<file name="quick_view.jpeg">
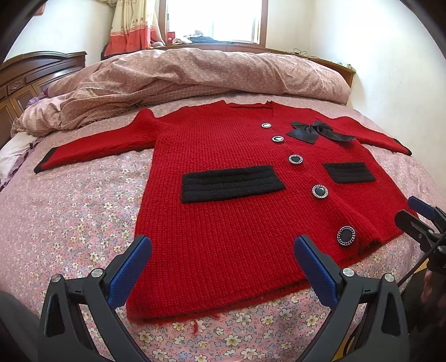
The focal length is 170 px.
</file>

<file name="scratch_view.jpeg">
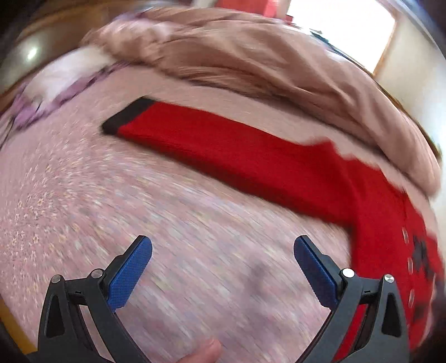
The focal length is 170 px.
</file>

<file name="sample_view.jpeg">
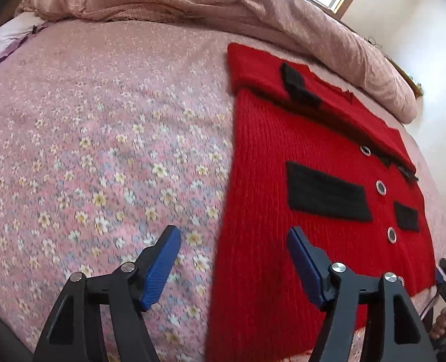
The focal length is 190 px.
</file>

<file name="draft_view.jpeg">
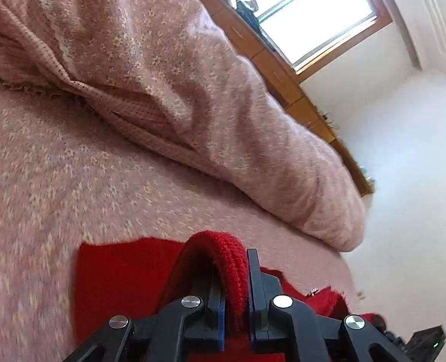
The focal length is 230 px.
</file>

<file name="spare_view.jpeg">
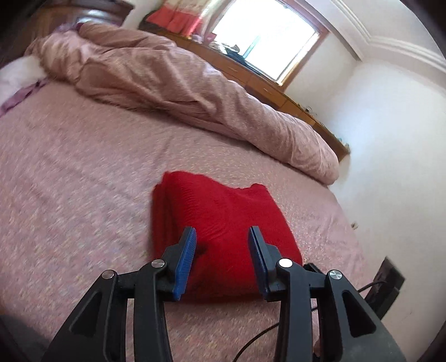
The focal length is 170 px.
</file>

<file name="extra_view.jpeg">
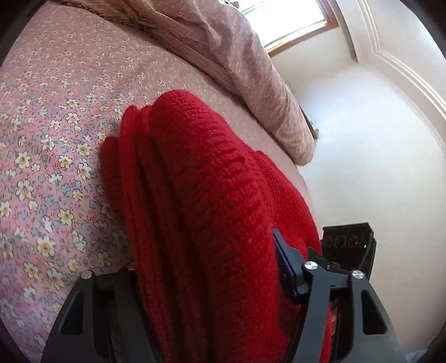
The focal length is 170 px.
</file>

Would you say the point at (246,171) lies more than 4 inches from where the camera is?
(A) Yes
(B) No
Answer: (B) No
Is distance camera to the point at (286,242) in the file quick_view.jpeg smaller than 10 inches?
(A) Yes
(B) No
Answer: (A) Yes
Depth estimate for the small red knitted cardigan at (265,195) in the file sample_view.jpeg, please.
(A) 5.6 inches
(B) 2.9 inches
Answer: (A) 5.6 inches
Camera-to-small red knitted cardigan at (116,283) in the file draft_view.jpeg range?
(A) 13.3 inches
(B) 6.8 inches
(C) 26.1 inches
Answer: (B) 6.8 inches
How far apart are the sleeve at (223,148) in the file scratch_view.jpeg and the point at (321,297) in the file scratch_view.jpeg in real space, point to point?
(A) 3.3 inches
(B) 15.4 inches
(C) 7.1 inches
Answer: (C) 7.1 inches
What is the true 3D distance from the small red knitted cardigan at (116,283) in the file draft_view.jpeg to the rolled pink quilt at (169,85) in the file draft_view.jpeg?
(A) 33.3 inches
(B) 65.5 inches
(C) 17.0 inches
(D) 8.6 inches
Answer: (D) 8.6 inches
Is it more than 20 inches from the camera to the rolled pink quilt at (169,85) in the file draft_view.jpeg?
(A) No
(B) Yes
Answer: (A) No
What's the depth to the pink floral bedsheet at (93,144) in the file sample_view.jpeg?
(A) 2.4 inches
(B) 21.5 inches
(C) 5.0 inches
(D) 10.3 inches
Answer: (C) 5.0 inches
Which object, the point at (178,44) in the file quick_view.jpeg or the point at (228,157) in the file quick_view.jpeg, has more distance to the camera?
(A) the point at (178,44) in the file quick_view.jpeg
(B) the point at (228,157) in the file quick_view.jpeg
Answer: (A) the point at (178,44) in the file quick_view.jpeg
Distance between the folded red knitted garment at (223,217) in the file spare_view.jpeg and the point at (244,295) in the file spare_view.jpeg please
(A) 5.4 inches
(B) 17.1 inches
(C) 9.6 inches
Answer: (A) 5.4 inches
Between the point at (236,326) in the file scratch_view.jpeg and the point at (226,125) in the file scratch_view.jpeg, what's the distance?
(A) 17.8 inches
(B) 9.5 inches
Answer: (B) 9.5 inches
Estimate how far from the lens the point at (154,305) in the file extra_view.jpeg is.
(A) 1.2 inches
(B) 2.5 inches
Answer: (B) 2.5 inches
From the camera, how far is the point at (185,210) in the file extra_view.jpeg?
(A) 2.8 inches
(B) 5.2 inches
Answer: (A) 2.8 inches
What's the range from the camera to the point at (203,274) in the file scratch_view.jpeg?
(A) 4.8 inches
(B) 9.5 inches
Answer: (A) 4.8 inches
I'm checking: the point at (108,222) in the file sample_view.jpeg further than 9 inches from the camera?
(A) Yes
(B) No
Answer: (B) No
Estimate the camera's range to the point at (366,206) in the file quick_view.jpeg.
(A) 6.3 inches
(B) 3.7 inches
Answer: (A) 6.3 inches
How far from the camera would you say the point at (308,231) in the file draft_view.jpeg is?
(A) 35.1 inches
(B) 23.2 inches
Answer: (B) 23.2 inches
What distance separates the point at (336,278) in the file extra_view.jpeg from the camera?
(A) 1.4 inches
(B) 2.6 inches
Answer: (B) 2.6 inches
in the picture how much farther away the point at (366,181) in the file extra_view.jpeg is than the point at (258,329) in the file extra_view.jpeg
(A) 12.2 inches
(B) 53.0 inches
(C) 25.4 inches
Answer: (B) 53.0 inches
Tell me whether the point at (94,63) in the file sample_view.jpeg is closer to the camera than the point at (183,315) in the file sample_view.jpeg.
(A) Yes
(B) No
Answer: (B) No
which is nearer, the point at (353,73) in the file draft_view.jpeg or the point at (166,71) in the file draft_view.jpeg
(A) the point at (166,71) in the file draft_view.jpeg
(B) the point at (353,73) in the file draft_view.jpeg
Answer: (A) the point at (166,71) in the file draft_view.jpeg
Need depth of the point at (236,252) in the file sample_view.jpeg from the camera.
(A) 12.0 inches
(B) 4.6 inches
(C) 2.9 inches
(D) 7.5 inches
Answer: (B) 4.6 inches
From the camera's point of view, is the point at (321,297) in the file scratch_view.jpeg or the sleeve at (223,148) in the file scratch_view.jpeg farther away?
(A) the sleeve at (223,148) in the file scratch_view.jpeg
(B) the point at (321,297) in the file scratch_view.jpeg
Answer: (A) the sleeve at (223,148) in the file scratch_view.jpeg
